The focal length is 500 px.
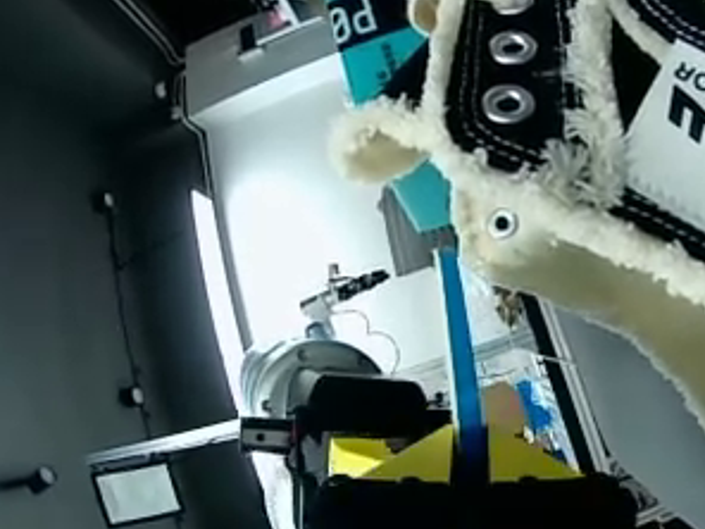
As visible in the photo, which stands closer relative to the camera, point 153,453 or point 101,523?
point 153,453

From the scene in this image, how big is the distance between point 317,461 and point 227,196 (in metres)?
3.778

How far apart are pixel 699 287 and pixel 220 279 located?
3760mm

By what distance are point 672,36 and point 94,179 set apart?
13.284 ft

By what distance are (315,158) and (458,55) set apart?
11.940 ft

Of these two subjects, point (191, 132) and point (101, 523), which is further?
point (191, 132)

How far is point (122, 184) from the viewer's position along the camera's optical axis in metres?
3.860

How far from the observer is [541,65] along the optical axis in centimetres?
10.1

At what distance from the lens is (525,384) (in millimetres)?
1639

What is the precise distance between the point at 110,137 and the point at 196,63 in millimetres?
956

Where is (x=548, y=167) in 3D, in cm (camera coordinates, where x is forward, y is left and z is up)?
(9.1, -3.8, 1.9)

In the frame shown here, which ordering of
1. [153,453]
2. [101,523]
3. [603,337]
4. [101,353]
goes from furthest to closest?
1. [101,353]
2. [101,523]
3. [153,453]
4. [603,337]

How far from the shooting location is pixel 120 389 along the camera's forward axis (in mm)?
3300

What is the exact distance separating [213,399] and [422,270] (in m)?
1.880

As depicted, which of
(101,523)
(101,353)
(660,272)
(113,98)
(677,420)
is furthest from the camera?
(113,98)

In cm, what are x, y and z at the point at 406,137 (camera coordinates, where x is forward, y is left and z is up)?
(11.0, -1.2, 2.9)

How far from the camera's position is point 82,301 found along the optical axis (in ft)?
10.338

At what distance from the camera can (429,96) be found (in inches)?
4.13

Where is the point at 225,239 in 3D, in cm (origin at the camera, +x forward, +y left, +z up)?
(379.5, 99.3, 18.1)

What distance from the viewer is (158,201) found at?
12.505 ft

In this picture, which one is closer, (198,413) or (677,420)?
(677,420)

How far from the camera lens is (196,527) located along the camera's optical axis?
3.515 metres

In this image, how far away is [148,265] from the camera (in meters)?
3.764
